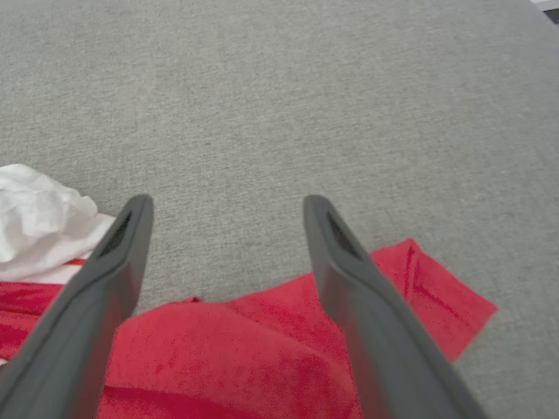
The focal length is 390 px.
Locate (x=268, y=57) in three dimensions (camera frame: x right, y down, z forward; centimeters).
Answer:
(-0.8, -10.9, 26.8)

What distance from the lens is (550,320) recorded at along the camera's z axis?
0.197 m

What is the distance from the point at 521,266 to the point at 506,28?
189 mm

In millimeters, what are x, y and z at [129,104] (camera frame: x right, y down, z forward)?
(-102, -72, 246)

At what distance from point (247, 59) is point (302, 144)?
0.274 feet

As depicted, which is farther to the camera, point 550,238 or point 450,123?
point 450,123

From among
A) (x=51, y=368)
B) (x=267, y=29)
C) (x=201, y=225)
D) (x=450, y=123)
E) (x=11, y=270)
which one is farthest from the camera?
(x=267, y=29)

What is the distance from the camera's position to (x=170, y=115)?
24.2cm

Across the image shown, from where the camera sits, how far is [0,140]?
23.2 centimetres

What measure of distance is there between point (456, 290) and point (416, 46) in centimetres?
17.6

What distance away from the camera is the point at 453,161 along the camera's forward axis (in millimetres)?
234

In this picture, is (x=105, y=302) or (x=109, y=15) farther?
(x=109, y=15)

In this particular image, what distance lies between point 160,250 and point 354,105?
0.150m

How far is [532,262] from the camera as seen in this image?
0.685 feet

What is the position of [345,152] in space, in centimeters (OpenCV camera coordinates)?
(3.8, -3.4, 23.3)

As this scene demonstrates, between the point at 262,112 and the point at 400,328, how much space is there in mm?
192

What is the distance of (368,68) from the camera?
10.46 inches

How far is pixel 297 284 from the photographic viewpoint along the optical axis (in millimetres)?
190

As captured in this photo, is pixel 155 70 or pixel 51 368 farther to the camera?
pixel 155 70

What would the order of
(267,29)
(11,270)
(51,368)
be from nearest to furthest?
(51,368), (11,270), (267,29)

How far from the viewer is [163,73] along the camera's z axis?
0.260 m

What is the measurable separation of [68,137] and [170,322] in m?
0.150

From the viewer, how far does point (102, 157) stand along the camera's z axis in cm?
22.6
